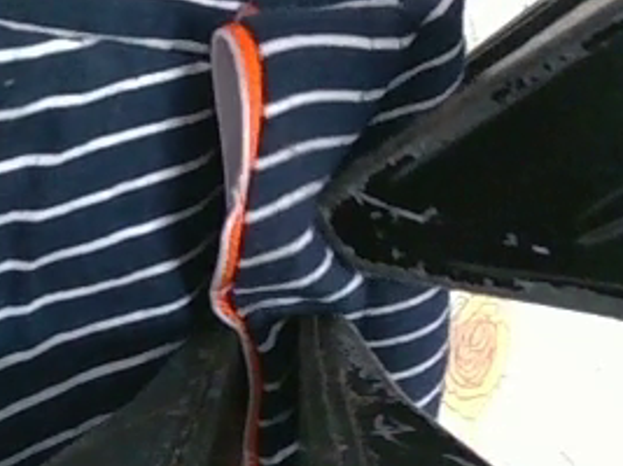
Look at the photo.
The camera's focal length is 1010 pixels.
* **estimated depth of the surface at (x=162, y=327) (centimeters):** 14
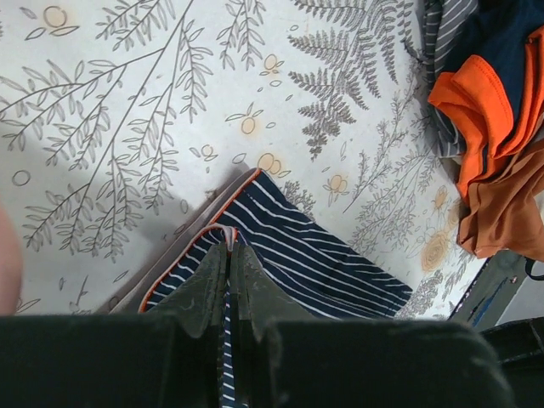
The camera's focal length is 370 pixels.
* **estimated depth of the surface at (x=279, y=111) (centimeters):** 20
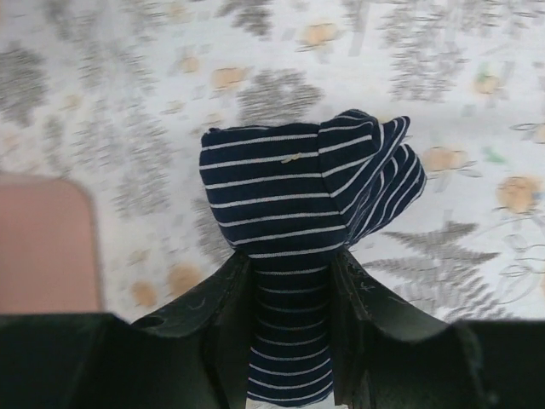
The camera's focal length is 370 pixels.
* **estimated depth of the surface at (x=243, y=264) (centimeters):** 11
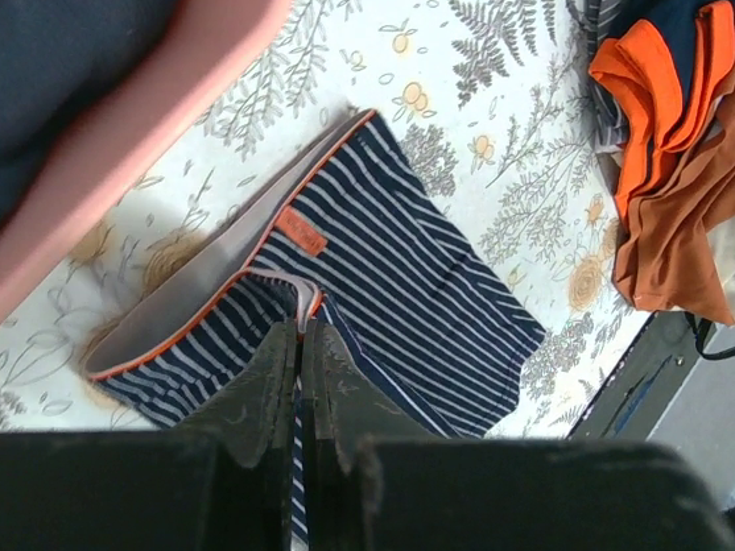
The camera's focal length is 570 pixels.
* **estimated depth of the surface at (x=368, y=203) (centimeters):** 27
